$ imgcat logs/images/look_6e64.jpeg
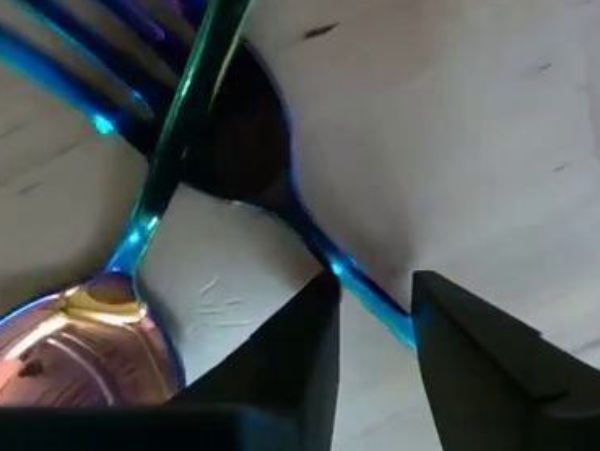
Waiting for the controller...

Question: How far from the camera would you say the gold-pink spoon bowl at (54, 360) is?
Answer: The camera is 95 mm from the gold-pink spoon bowl at (54, 360).

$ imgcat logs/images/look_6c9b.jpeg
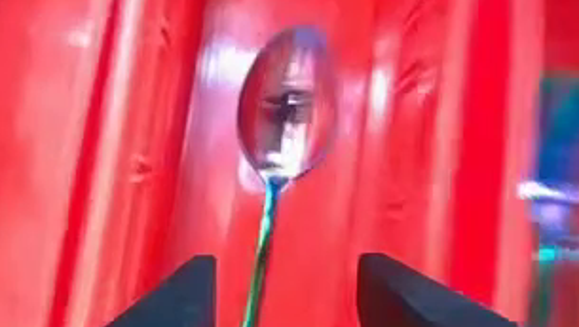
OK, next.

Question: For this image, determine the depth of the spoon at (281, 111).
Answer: Close to 259 mm.

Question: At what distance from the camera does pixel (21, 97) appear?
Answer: About 255 mm from the camera.

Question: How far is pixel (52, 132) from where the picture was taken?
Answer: It's roughly 254 mm from the lens.

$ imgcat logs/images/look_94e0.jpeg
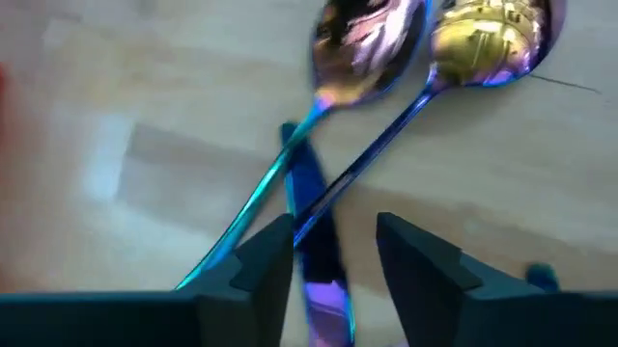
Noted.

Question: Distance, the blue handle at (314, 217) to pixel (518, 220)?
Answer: It comes to 84 mm.

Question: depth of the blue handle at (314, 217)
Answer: Roughly 138 mm from the viewpoint.

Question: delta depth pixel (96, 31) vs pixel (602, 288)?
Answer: By about 42 mm.

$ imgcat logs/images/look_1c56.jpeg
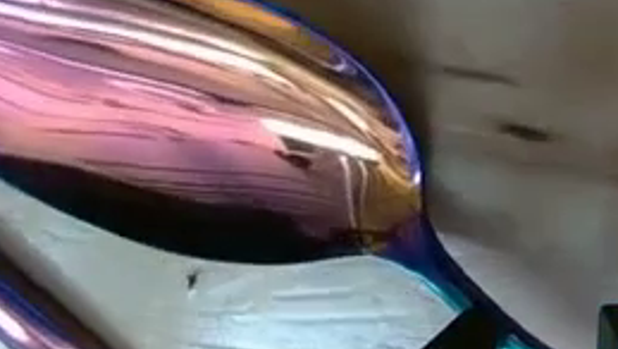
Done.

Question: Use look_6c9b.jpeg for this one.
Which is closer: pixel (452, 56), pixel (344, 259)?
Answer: I'd say pixel (452, 56).

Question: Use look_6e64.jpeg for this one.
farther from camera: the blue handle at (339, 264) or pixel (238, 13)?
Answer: The blue handle at (339, 264) is deeper.

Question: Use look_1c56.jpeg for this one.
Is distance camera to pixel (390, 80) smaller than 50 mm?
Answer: nope

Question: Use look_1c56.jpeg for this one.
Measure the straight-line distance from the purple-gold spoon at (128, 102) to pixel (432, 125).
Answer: I'd say 37 mm.

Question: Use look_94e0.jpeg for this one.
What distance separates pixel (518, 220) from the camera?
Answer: Pixel (518, 220) sits about 126 mm away.

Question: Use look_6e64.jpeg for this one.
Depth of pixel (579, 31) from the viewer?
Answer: Roughly 84 mm.

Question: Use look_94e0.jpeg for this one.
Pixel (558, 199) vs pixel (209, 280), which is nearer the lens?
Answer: Pixel (209, 280), by the look of it.

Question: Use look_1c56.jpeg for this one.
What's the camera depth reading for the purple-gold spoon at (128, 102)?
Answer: The purple-gold spoon at (128, 102) sits about 102 mm away.

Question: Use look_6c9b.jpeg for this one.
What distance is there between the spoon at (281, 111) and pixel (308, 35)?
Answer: Looks like 35 mm.

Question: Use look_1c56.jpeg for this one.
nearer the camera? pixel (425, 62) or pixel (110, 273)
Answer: Pixel (425, 62) is closest.

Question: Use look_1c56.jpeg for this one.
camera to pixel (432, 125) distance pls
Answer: About 96 mm from the camera.

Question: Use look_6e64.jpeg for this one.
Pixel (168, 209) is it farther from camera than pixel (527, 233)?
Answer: nope

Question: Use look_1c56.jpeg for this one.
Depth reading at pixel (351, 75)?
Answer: Maybe 91 mm.

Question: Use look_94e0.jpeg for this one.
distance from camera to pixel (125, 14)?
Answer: That's 160 mm.

